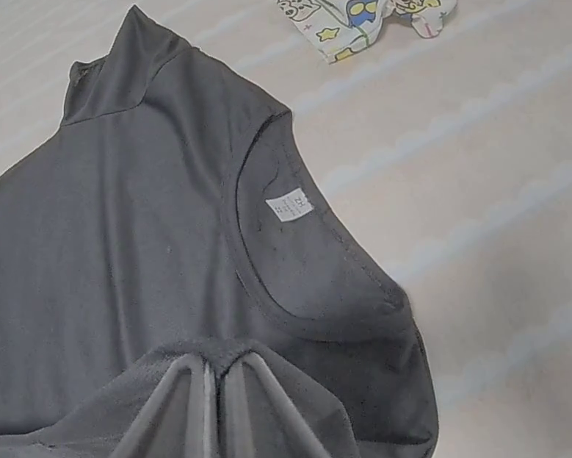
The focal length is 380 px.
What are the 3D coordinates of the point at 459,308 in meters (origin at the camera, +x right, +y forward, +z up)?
(0.105, 0.230, -0.049)

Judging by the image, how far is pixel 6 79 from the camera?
466 millimetres

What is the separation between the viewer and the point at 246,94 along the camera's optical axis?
310mm

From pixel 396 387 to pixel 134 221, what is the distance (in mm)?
226

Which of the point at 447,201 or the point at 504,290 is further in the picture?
the point at 447,201

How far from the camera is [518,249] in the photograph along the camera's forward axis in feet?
0.76

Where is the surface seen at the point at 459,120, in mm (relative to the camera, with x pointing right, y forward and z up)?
(133, 274, 76)

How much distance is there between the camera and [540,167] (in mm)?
247

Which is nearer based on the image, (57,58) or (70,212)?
(70,212)

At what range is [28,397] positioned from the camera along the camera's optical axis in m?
0.26

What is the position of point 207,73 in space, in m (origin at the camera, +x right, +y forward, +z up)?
(-0.071, 0.332, 0.145)

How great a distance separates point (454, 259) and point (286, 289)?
0.11m

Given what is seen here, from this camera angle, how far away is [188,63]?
1.103 feet

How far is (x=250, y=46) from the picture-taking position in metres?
0.35

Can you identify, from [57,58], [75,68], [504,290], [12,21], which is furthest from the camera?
[12,21]

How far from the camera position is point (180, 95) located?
0.32 m

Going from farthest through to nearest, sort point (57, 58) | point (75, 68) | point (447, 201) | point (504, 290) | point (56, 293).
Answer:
point (57, 58) > point (75, 68) > point (56, 293) > point (447, 201) > point (504, 290)

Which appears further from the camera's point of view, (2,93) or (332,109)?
(2,93)

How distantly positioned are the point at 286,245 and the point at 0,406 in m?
0.28

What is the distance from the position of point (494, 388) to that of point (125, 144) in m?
0.34

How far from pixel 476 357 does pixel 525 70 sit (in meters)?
0.22

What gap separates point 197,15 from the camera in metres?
0.40

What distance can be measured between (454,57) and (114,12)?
45.4cm
